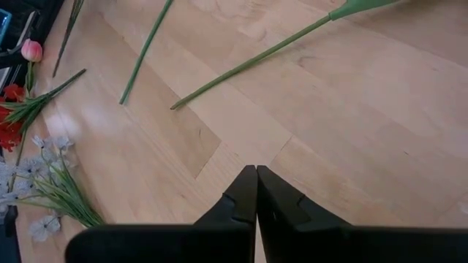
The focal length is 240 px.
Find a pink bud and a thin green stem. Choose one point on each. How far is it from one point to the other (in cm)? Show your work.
Pink bud: pixel (31, 50), depth ~ 51.6 cm
Thin green stem: pixel (252, 61), depth ~ 22.1 cm
Offset across the image ~ 47.8 cm
Depth offset = 51.6 - 22.1 = 29.5 cm
Straight-line distance = sqrt(offset across the image**2 + depth offset**2) = sqrt(47.8**2 + 29.5**2) = 56.2 cm
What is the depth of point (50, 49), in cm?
52.1
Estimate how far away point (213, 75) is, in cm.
24.7
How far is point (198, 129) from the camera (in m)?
0.245
